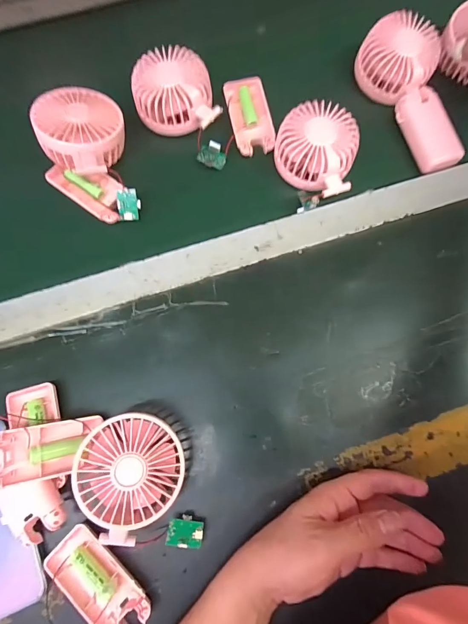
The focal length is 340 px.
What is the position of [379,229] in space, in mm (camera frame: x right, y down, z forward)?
(161, -91, 376)

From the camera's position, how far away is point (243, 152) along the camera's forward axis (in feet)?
1.292

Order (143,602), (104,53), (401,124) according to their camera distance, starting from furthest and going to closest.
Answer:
(104,53)
(401,124)
(143,602)

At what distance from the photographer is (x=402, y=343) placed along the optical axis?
1.164 feet

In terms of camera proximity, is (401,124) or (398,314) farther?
(401,124)

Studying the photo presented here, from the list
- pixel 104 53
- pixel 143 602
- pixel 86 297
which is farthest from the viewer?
pixel 104 53

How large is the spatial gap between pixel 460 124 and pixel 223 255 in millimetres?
423

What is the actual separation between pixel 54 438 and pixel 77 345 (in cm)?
9.0

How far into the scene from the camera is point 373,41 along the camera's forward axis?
0.390 metres

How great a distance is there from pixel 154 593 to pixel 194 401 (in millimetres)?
166

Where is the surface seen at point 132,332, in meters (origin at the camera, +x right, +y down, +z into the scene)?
(-0.105, 0.021, 0.350)

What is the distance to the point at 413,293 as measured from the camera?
366 millimetres

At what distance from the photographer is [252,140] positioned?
39.3 centimetres

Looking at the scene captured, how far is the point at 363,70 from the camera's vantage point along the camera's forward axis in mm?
404

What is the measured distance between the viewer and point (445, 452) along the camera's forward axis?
1.071 feet

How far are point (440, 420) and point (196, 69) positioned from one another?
449 mm

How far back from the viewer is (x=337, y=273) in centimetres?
37.2

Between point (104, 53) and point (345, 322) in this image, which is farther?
point (104, 53)

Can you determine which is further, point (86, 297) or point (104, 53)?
point (104, 53)

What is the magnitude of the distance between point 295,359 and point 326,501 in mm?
127

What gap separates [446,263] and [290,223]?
6.82 inches

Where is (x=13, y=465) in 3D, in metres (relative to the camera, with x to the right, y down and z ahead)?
(-0.186, 0.129, 0.287)

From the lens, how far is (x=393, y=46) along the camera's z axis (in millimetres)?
383
